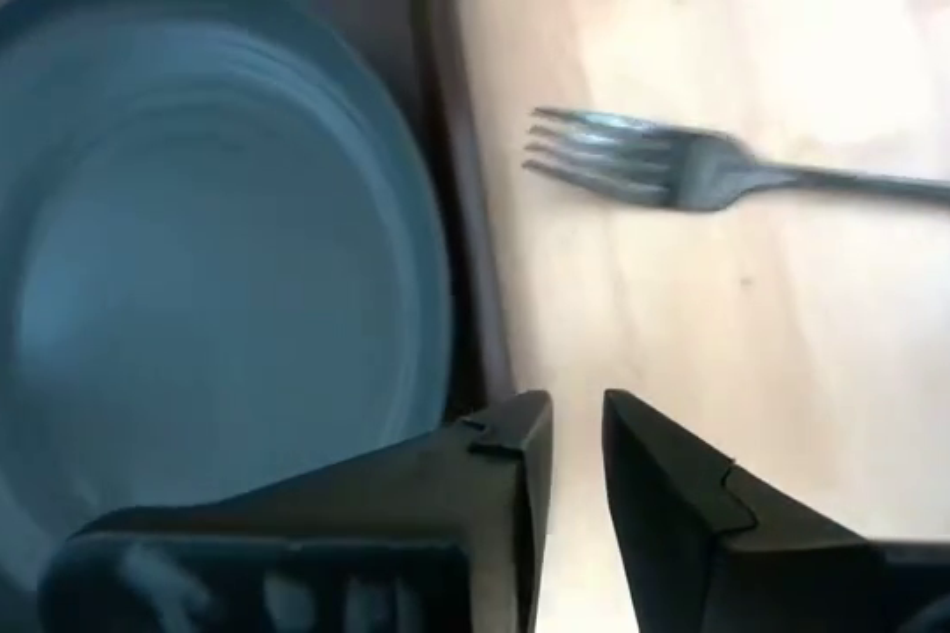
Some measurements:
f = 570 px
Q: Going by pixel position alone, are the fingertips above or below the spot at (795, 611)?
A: above
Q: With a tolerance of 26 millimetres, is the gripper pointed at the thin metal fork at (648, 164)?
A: no
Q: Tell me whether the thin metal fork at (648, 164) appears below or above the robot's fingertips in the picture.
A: above
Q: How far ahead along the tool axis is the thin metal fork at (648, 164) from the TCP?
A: 0.091 metres
